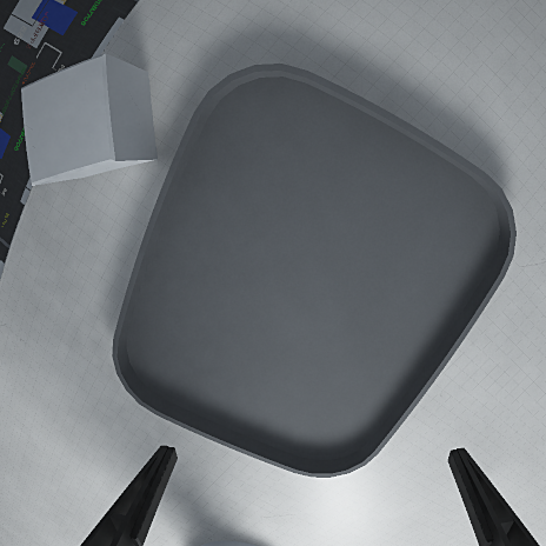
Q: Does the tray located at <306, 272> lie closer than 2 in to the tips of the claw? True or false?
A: False
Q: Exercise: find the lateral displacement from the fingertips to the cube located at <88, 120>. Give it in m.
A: 0.091 m to the left or so.
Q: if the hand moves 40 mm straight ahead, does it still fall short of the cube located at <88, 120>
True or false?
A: True
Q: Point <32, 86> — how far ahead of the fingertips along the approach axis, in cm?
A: Looks like 6.5 cm.
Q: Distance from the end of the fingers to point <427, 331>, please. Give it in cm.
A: The gap is 12.6 cm.
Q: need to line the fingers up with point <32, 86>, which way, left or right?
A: For point <32, 86>, it's left.
